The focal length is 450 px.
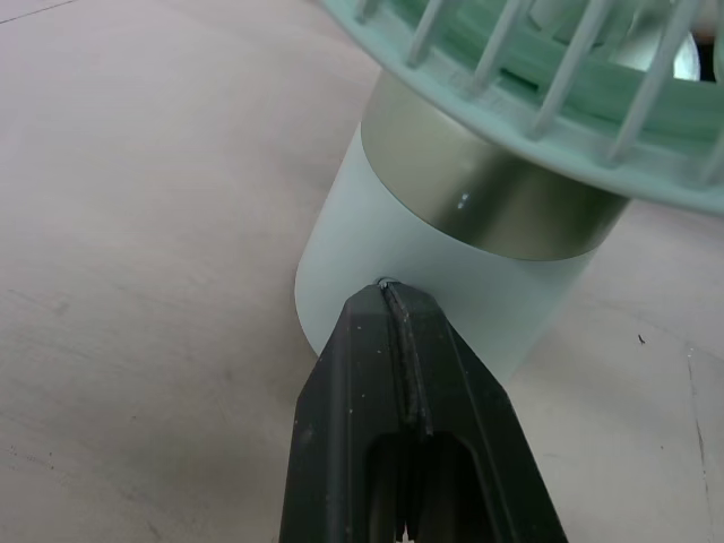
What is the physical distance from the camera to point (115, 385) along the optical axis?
4.65 inches

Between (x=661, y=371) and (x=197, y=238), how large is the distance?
181mm

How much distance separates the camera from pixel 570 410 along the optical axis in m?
0.147

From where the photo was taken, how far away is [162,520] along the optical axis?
101mm

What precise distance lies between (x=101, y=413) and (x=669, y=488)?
168 millimetres

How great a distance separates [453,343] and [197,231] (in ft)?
0.380

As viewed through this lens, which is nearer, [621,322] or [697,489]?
[697,489]

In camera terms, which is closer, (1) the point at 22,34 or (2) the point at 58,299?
(2) the point at 58,299

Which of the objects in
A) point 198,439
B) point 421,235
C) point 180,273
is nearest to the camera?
point 421,235

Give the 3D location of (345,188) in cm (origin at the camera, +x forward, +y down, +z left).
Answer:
(10.8, -2.0, 0.4)

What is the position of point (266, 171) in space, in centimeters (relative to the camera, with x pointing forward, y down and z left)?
(19.0, -4.2, 4.1)

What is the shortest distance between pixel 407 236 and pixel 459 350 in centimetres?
2.8

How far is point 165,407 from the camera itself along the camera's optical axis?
11.7cm

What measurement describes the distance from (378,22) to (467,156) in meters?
0.030

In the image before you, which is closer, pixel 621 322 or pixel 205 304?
pixel 205 304

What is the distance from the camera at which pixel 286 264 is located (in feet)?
0.520

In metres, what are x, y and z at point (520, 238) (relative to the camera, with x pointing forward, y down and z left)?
(0.087, -0.006, -0.031)

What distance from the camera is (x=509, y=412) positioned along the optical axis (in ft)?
0.205

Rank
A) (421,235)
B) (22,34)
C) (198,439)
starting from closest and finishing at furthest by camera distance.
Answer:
(421,235)
(198,439)
(22,34)

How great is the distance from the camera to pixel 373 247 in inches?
3.88

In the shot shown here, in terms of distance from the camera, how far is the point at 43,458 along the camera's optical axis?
0.103m

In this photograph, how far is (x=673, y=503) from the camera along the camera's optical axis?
13.4cm

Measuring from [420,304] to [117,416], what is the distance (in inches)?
3.34
